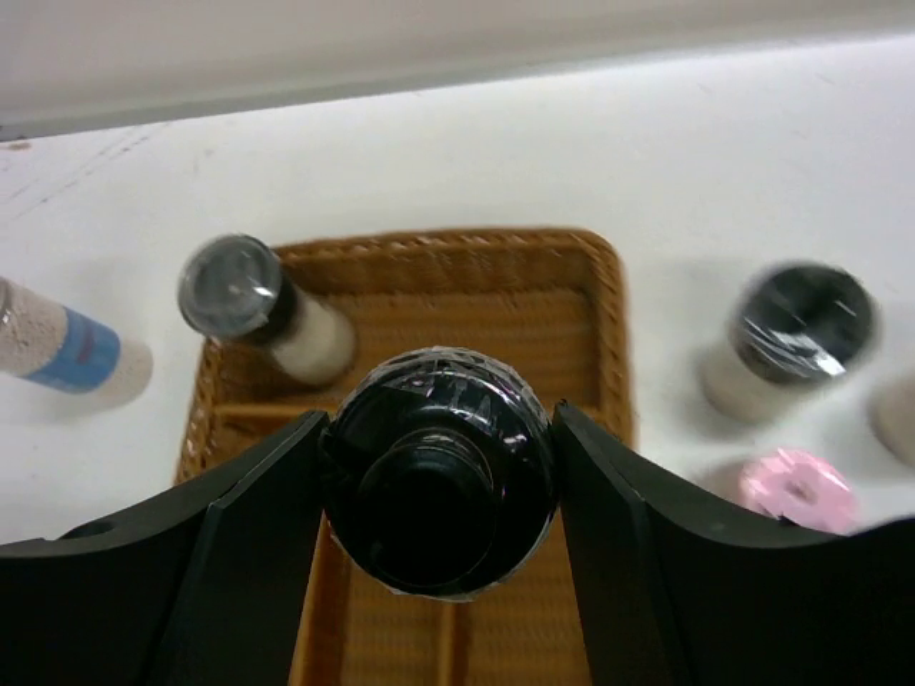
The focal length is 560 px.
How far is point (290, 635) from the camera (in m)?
0.11
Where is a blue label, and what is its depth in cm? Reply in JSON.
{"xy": [87, 356], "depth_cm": 41.5}
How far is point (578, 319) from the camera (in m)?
0.40
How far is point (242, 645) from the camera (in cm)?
8.9
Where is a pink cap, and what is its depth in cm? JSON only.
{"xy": [792, 485], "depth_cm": 25.7}
